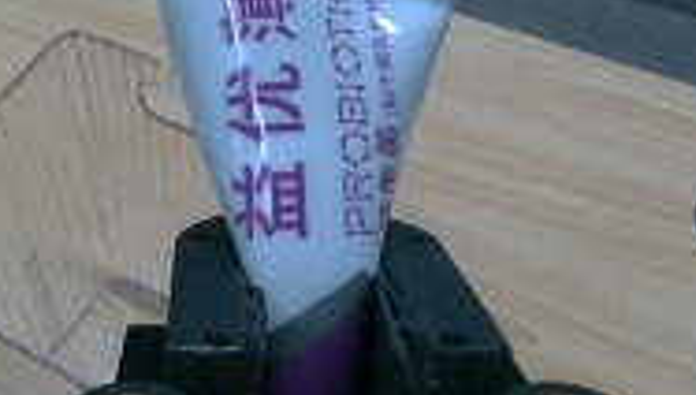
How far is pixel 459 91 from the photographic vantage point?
0.425 meters

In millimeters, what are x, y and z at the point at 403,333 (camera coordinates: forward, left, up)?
(83, -5, -14)

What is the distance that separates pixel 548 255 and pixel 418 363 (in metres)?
0.286

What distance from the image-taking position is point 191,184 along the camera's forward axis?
0.877 feet

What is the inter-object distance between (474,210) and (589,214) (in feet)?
0.164

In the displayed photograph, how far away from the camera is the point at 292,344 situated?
90mm

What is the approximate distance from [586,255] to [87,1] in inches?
12.04

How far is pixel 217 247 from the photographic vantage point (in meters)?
0.094

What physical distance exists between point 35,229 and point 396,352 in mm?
213

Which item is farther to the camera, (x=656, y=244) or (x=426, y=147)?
(x=426, y=147)

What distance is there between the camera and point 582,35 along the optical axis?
148.6 centimetres

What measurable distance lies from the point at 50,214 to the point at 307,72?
20.9 centimetres

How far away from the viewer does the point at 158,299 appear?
31.6 cm

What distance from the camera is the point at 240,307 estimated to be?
0.082m

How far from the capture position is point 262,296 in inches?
3.50

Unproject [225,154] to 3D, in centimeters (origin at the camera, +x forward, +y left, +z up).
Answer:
(8.7, 1.3, 0.5)

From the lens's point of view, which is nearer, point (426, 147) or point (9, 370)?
point (9, 370)

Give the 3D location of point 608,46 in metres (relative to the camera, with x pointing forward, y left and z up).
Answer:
(1.468, -0.435, 0.255)

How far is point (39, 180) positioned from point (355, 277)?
196 millimetres

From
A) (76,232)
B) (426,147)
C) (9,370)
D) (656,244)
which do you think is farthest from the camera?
(426,147)

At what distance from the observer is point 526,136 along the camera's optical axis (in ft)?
1.329

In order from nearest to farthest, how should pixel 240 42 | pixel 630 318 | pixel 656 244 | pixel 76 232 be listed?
pixel 240 42 < pixel 76 232 < pixel 630 318 < pixel 656 244

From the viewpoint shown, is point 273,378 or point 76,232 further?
point 76,232
